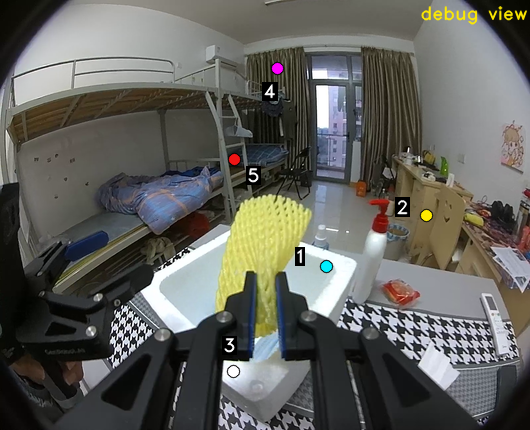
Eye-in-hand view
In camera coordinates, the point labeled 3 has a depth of 0.4 feet.
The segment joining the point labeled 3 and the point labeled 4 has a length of 14.1 feet.
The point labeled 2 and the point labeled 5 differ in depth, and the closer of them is the point labeled 2.
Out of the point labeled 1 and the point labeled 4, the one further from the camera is the point labeled 4.
